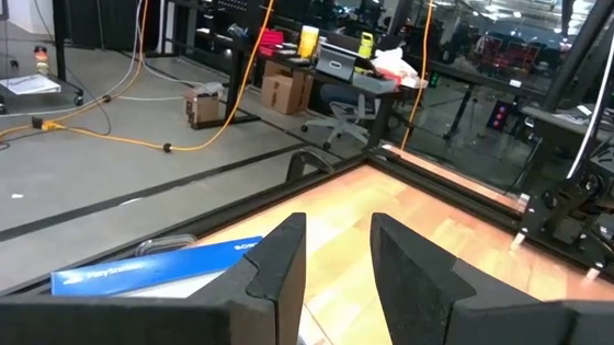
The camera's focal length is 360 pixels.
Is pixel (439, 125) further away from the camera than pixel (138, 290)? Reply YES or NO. YES.
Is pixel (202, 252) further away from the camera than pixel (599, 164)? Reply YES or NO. NO.
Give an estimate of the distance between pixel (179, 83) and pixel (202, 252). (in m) 4.2 m.
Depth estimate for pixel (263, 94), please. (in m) 3.8 m.
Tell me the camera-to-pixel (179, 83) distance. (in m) 4.1 m.
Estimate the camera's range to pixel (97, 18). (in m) 4.2 m.
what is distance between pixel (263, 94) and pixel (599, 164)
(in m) 3.5 m.
